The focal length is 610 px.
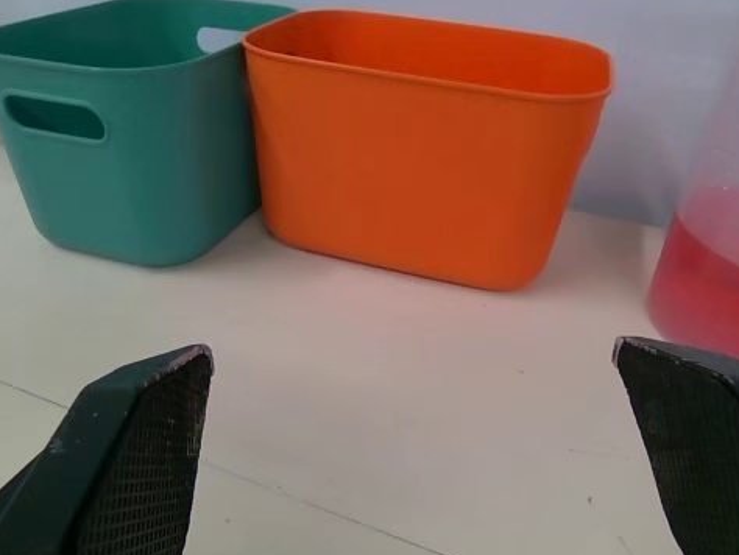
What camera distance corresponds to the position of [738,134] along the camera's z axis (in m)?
0.326

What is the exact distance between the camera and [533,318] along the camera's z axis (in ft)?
1.335

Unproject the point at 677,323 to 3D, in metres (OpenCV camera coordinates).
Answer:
(0.190, 0.029, 0.376)

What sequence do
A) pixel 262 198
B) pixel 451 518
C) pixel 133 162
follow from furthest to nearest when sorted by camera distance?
pixel 262 198 → pixel 133 162 → pixel 451 518

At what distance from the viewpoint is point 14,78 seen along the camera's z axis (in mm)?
382

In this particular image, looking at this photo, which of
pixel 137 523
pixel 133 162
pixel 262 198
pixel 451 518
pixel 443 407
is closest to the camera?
pixel 137 523

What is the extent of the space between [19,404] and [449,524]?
23.0 cm

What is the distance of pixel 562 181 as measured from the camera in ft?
1.317

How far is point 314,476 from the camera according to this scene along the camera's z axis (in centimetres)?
28.5

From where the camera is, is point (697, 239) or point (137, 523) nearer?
point (137, 523)

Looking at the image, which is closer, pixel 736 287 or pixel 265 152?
pixel 736 287

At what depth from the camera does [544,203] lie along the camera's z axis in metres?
0.402

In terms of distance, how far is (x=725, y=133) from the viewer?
333 millimetres

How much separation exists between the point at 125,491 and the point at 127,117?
1.165 ft

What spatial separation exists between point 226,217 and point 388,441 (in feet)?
0.787

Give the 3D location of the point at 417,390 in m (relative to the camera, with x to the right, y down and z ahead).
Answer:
(0.026, 0.064, 0.341)

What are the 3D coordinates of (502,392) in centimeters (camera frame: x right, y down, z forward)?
(7.5, 6.5, 34.3)

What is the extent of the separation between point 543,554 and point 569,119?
0.815 ft

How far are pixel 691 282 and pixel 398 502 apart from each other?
0.223 metres

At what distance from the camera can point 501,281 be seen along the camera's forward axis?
0.428 meters

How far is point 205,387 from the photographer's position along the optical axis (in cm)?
9.7

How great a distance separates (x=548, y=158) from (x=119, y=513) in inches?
14.22
